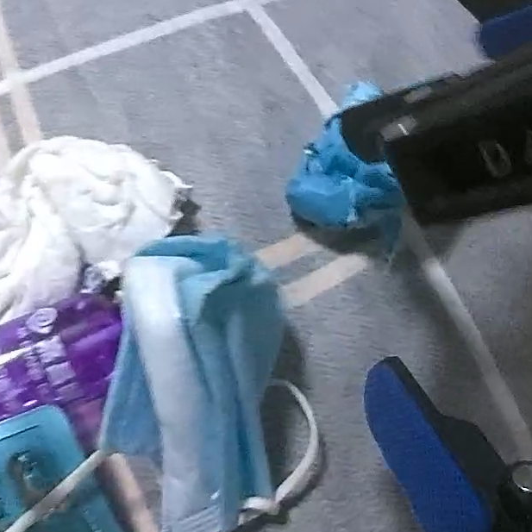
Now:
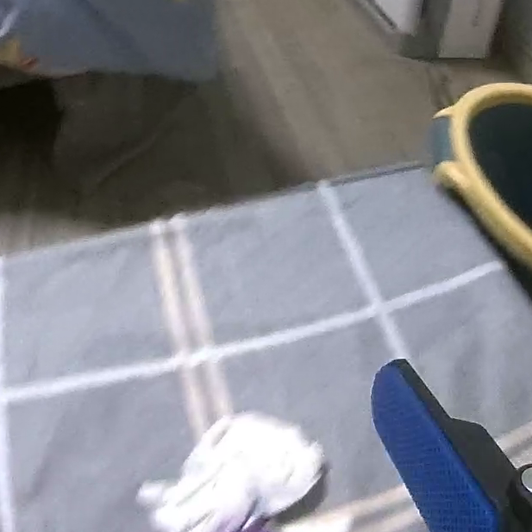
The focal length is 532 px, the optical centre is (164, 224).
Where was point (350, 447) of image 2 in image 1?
[228, 166]
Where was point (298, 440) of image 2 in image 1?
[142, 161]
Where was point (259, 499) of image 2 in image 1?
[88, 253]
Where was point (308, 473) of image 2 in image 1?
[160, 208]
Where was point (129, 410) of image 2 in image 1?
out of view
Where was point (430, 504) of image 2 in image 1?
on the gripper
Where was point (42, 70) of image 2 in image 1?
out of view
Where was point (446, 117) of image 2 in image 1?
out of view
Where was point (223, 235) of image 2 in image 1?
out of view
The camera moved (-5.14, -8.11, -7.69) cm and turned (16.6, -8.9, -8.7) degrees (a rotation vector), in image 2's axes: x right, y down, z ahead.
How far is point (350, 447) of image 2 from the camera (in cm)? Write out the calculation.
Match in image 1: (228, 166)
Lens distortion: too large to triangulate
Estimated depth ≈ 26.6 cm
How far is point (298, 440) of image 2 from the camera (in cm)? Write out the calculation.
Match in image 1: (142, 161)
Lens distortion: too large to triangulate
Estimated depth ≈ 25.4 cm
